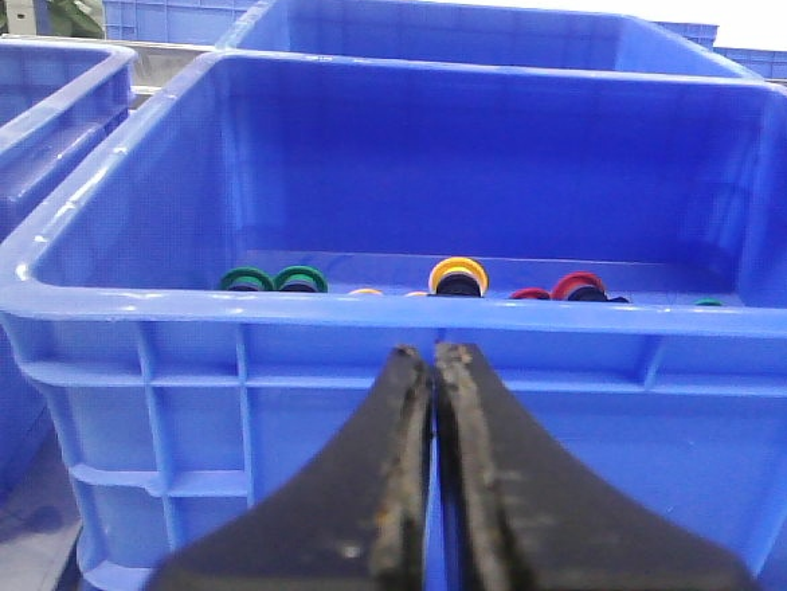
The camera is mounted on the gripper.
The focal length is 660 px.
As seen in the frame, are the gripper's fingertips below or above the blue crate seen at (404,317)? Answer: below
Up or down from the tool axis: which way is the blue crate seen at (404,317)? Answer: down
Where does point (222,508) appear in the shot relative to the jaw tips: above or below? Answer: below
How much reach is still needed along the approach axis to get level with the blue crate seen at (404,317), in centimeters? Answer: 8.4
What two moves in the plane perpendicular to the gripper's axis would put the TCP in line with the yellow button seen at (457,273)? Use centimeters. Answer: 2.2 to the right / 9.8 down
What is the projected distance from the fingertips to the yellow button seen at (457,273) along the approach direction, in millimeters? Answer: 297
